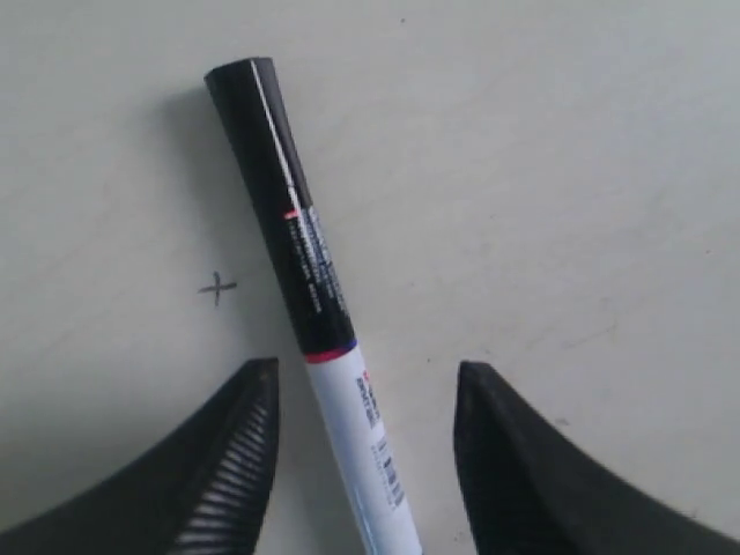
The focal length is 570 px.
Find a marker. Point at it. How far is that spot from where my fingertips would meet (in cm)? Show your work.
Where the fingertips would meet: pixel (375, 403), depth ≈ 12.0 cm
Marker: pixel (245, 89), depth ≈ 13.2 cm
Ahead = object depth - fingertip depth = 13.2 - 12.0 = 1.2 cm
Right of the fingertips ≈ -3.0 cm
Down from the fingertips ≈ -6.9 cm
Distance = √(ahead² + right² + down²) = √(1.2² + (-3.0)² + (-6.9)²) = 7.6 cm
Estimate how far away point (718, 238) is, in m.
0.16
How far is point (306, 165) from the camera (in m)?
0.15
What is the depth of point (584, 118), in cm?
15.0
